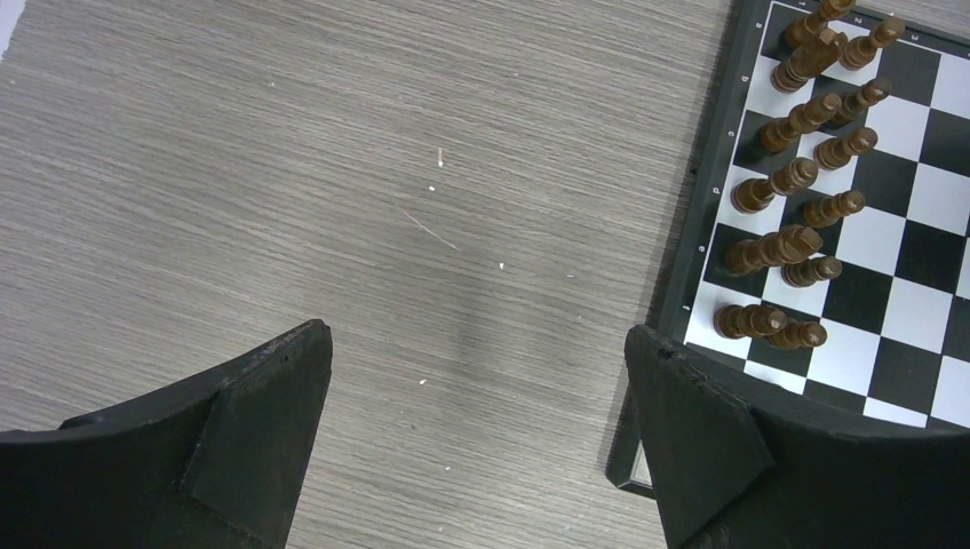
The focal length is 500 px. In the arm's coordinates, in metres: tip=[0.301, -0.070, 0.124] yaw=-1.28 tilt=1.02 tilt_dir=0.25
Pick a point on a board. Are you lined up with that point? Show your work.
Board: at (887, 371)
Spot straight below the gripper: (467, 343)
Error right in the image: about 0.208 m
Error up in the image: about -0.015 m
Image right, in the arm's axes = (cos(yaw), sin(yaw)) = (cos(-1.28), sin(-1.28)) = (0.287, -0.958)
Image up, in the arm's axes = (-sin(yaw), cos(yaw)) = (0.958, 0.287)
Move = error right * image right + error up * image up = 0.208 * (0.287, -0.958) + (-0.015) * (0.958, 0.287) = (0.045, -0.204) m
Goal = tip + move = (0.301, -0.070) + (0.045, -0.204) = (0.346, -0.274) m
Distance to move = sqrt(0.045^2 + (-0.204)^2) = 0.209 m
Lined up (within 0.02 m)? 0.209 >= 0.02, so no
